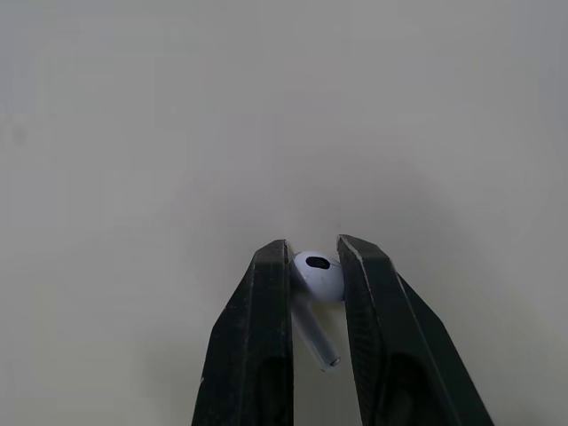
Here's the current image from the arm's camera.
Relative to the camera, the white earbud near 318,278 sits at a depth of 9.0 cm.
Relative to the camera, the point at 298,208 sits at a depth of 10.8 cm.
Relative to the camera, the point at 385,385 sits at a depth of 6.2 cm.
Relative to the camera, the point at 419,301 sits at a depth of 6.8 cm.
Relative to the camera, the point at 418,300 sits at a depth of 6.9 cm.
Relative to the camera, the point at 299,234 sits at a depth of 10.6 cm.
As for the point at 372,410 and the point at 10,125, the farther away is the point at 10,125.
